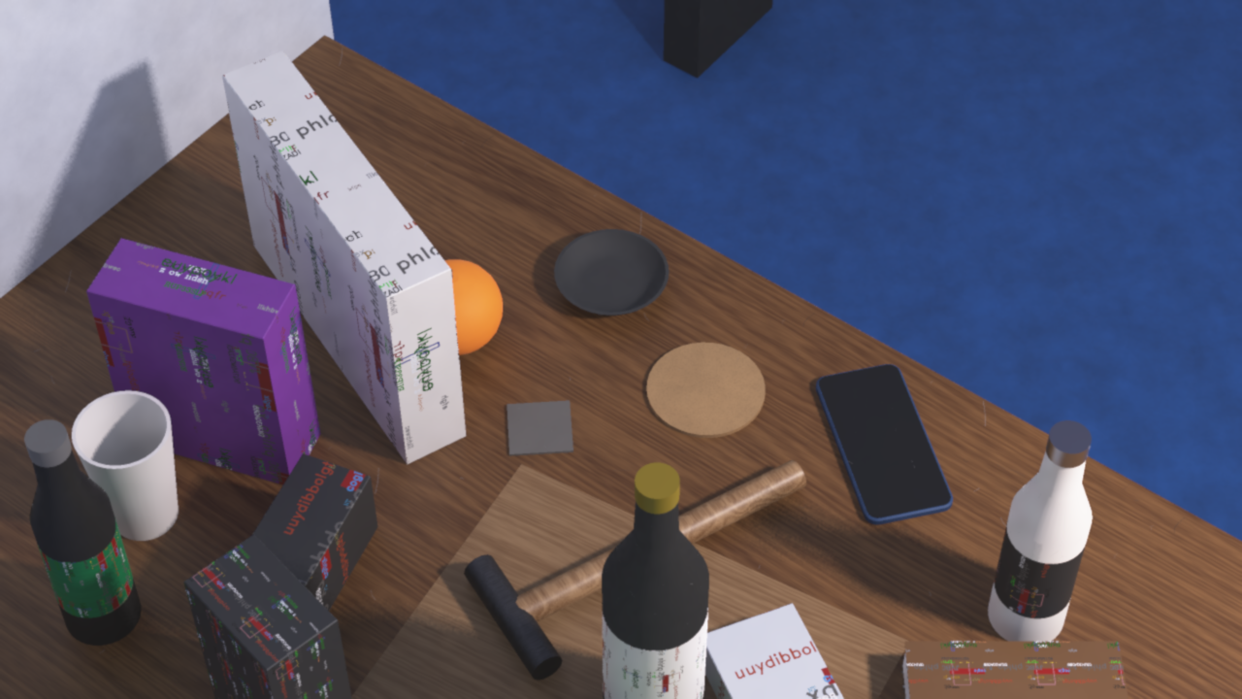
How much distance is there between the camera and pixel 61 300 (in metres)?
2.00

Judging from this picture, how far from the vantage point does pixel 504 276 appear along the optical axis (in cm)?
201.9

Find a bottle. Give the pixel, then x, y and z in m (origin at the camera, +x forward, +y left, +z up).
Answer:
(655, 600), at (1.558, -0.024, -0.173)

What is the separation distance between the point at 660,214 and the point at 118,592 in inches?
56.05

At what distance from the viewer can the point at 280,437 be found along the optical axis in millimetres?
1818

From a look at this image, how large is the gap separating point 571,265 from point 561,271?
0.050ft

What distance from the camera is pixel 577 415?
1919 millimetres

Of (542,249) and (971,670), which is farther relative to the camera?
(542,249)

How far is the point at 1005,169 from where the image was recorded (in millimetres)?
3094

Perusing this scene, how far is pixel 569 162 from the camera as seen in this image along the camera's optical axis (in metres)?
3.10

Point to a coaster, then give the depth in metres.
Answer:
(705,389), 1.931 metres

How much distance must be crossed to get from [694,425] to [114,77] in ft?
1.96

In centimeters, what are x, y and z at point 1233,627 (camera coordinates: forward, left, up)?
(178.3, -48.3, -21.9)

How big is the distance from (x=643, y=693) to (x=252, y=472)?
0.42m

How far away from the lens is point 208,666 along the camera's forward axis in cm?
169.2

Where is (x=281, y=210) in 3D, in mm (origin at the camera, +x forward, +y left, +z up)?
(1894, 284, 117)

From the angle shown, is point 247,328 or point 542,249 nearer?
point 247,328

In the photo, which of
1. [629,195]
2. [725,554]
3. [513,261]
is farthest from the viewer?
[629,195]

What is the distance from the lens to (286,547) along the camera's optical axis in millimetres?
1747
